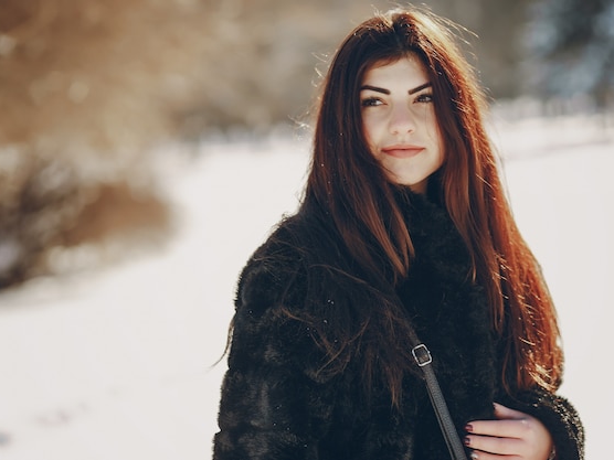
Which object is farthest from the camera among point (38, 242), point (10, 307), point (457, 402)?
point (38, 242)

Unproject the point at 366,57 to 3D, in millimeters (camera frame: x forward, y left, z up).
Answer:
(1699, -150, 438)

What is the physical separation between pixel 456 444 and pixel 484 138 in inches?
34.7

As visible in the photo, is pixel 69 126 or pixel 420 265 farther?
pixel 69 126

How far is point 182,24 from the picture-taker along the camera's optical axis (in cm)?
901

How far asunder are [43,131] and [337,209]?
25.5 ft

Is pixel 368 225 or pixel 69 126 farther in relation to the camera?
pixel 69 126

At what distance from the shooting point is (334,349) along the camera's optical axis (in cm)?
148

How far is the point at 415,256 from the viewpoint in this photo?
170 centimetres

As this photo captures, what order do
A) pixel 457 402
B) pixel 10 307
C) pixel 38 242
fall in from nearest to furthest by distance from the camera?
1. pixel 457 402
2. pixel 10 307
3. pixel 38 242

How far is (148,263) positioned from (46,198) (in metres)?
1.93

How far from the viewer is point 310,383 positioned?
147cm

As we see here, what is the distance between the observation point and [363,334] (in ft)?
5.03

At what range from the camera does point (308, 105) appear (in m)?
2.26

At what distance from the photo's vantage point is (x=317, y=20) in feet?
97.1

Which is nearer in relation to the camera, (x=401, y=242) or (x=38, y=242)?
(x=401, y=242)

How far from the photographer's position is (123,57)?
335 inches

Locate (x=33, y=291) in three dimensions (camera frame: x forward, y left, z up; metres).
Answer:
(9.96, 4.10, -0.93)

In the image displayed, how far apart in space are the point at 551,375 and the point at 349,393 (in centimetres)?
79

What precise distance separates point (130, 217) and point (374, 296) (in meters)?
10.4

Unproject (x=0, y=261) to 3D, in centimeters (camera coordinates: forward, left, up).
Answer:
(1027, 474, -50)

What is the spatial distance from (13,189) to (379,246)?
980 centimetres

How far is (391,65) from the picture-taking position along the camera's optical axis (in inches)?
67.1
